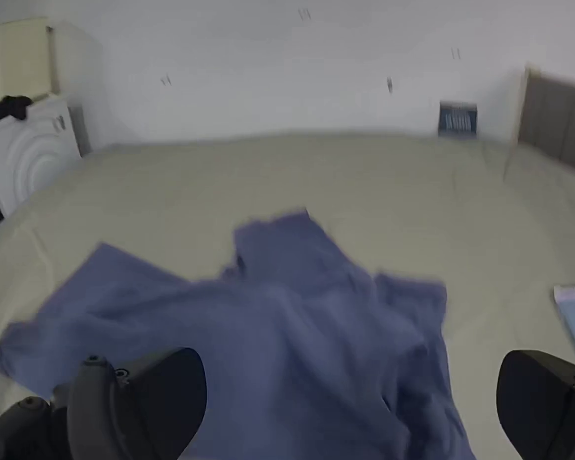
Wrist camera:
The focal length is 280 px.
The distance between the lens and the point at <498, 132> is 93 cm.
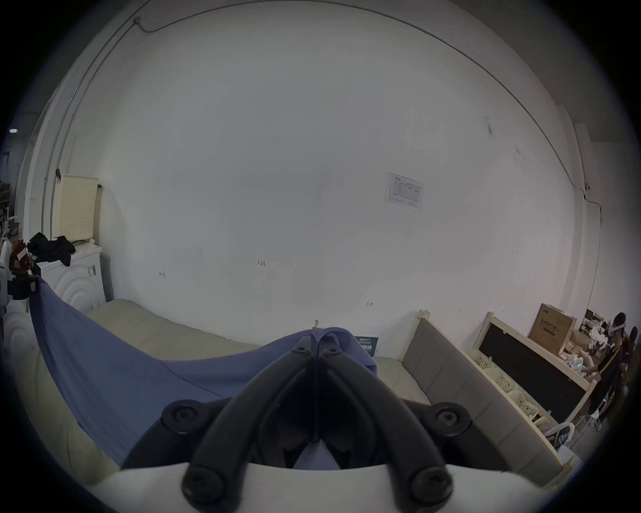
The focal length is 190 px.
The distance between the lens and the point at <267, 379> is 7 cm.
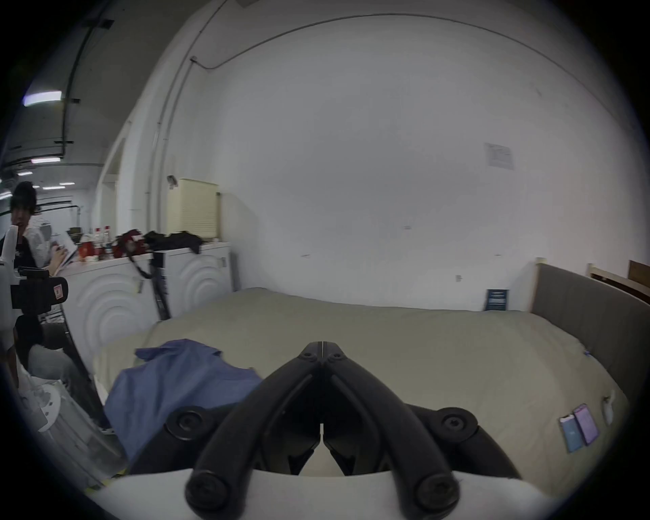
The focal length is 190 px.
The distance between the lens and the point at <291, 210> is 125 cm.
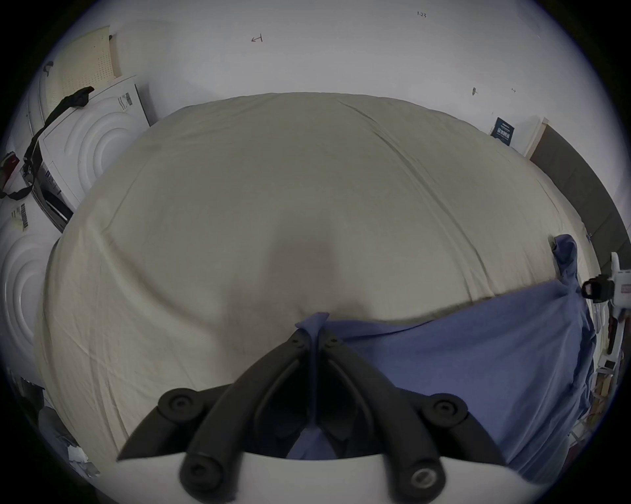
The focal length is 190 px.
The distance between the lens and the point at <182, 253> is 13 cm.
